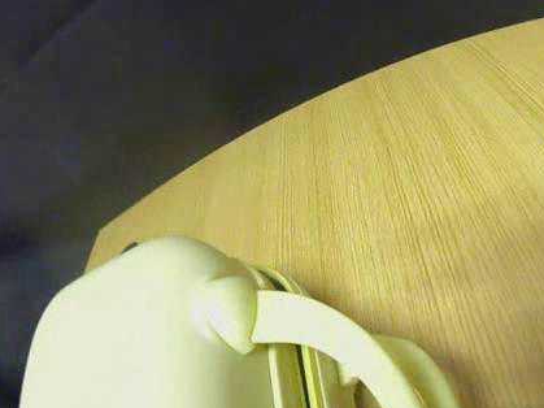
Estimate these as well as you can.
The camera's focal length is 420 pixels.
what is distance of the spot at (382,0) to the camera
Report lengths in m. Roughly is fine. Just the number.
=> 0.44
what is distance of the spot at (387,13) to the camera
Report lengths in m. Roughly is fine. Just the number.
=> 0.45
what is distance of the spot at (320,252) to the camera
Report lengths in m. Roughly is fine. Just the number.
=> 0.39
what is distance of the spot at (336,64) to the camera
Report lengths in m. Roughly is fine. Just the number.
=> 0.51
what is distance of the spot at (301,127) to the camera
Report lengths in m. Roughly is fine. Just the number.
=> 0.56
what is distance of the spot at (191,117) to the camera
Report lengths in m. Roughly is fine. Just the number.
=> 0.56
